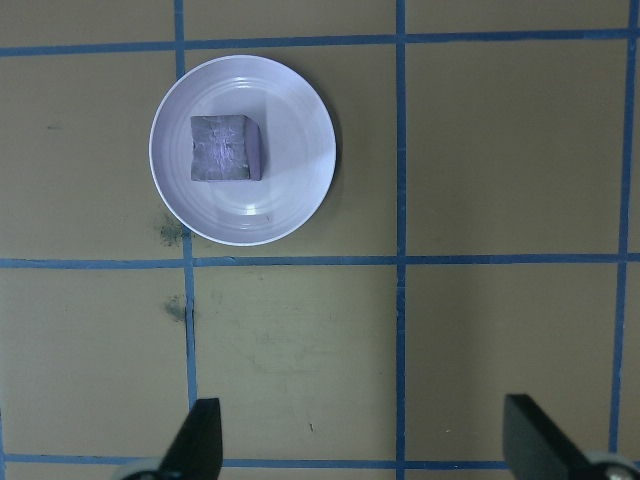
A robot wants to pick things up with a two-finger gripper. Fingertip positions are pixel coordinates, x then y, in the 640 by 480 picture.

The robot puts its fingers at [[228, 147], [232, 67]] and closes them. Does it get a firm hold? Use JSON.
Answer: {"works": false, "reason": "finger_hits_object"}

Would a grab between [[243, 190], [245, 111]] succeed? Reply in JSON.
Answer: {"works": true}

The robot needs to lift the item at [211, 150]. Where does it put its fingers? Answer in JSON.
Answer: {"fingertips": [[222, 193], [232, 107]]}

